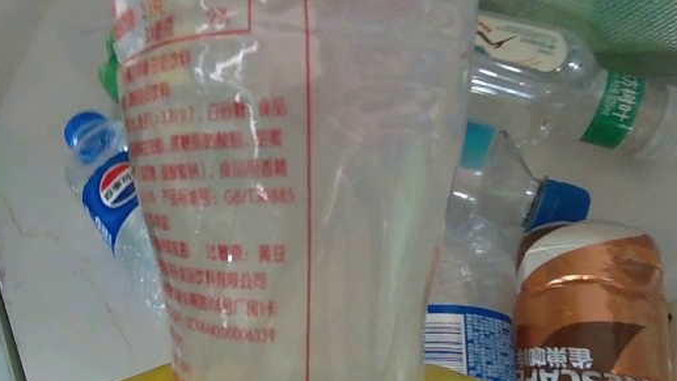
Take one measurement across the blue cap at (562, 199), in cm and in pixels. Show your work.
Real size ≈ 2.7 cm
Edges: (534, 205), (589, 195)
Size in pixels = √((589 − 534)² + (205 − 195)²) = 56 px
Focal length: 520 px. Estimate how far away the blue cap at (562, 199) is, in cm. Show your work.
Distance = focal length × real size / size in pixels = 520 × 2.7 / 56 = 25.1 cm
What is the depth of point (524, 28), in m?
0.28
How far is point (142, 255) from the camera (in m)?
0.24
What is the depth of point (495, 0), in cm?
32.8
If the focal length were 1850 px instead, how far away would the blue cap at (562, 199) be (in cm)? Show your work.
Distance = focal length × real size / size in pixels = 1850 × 2.7 / 56 = 89.2 cm
